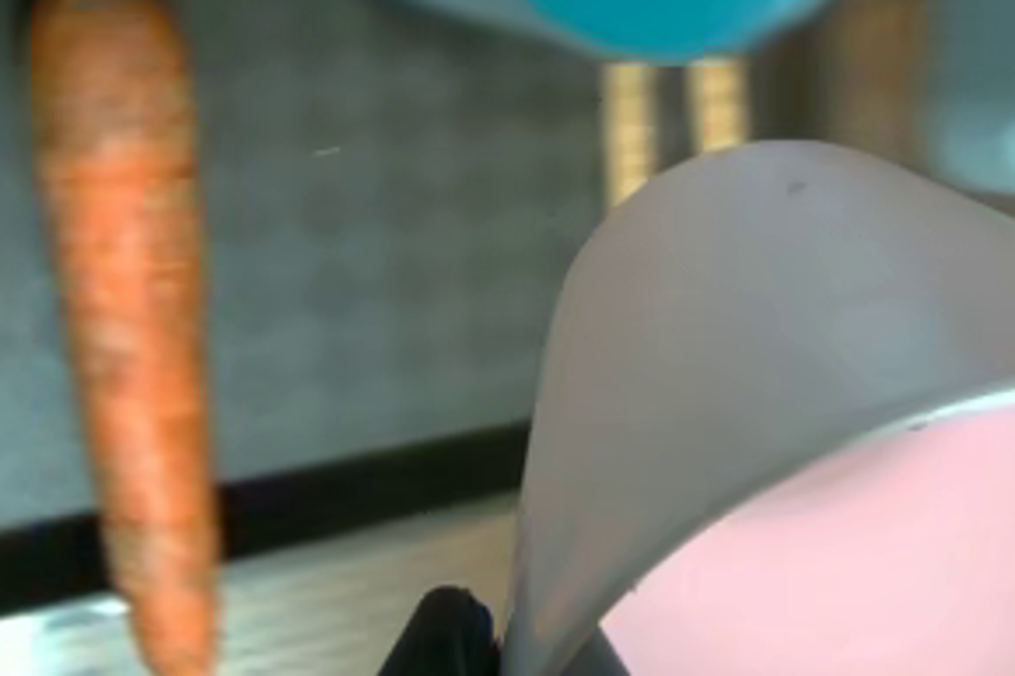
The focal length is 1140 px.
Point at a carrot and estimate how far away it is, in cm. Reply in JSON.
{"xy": [110, 71], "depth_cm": 19.1}
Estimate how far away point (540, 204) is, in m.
0.260
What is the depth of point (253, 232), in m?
0.233
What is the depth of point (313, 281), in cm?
24.1
